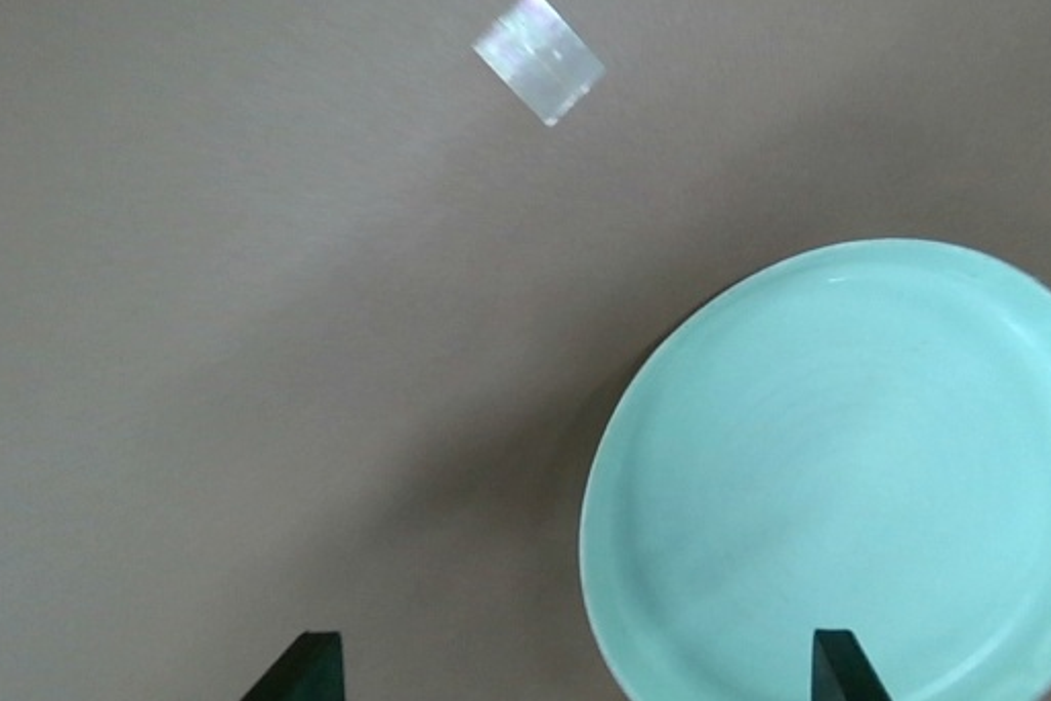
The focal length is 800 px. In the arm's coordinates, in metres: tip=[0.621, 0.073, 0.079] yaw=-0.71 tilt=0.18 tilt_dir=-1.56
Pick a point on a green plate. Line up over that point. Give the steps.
Green plate: pixel (879, 443)
Going straight down, the gripper lands at: (563, 494)
Offset right in the image ≈ 0.099 m
Offset up in the image ≈ 0.012 m
Image right, in the arm's axes = (cos(yaw), sin(yaw)) = (cos(-0.71), sin(-0.71)) = (0.758, -0.652)
Image up, in the arm's axes = (-sin(yaw), cos(yaw)) = (0.652, 0.758)
Move = offset right × image right + offset up × image up = 0.099 × (0.758, -0.652) + 0.012 × (0.652, 0.758) = (0.083, -0.055) m
Target = tip + move = (0.621, 0.073) + (0.083, -0.055) = (0.704, 0.018) m
Length of the move = √(0.083² + (-0.055)²) = 0.100 m
Lined up to begin with (within 0.02 m)? 0.100 ≥ 0.02, so no
